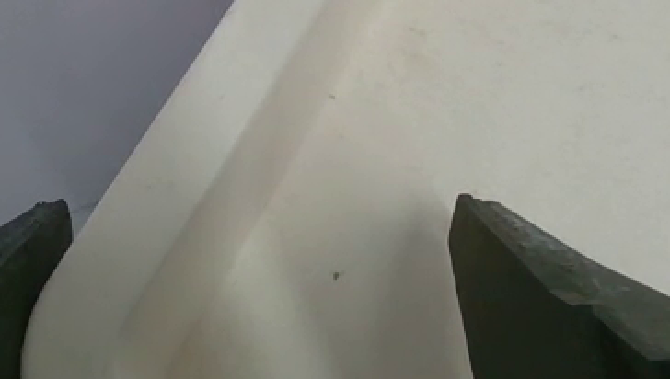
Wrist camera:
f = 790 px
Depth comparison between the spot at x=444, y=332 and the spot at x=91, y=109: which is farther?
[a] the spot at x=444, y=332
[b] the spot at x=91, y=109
[b] the spot at x=91, y=109

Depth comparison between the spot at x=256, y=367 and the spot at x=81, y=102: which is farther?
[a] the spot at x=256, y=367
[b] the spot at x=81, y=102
[b] the spot at x=81, y=102

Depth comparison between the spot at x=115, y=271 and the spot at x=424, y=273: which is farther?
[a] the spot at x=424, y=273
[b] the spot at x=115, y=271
[a] the spot at x=424, y=273

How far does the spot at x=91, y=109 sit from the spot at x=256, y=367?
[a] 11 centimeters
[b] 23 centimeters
[b] 23 centimeters

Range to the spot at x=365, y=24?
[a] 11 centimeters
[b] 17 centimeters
[b] 17 centimeters

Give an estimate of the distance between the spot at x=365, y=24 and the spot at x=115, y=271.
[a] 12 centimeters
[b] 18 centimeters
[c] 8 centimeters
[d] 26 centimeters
[c] 8 centimeters

